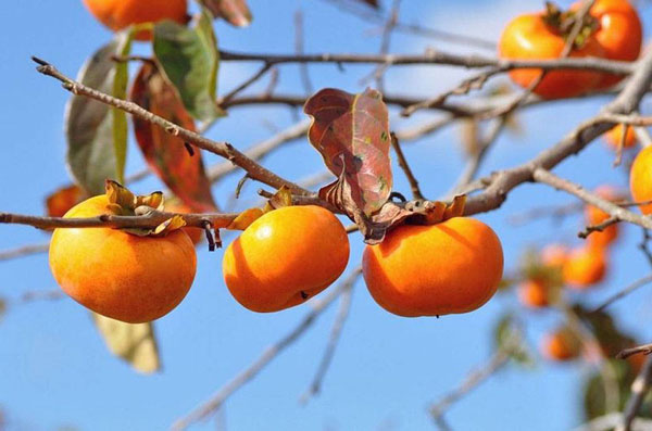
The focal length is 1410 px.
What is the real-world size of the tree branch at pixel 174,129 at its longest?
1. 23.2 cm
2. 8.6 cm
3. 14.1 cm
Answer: 3.
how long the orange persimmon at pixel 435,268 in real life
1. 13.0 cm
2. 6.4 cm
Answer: 2.
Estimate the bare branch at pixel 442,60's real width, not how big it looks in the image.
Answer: 0.7 cm
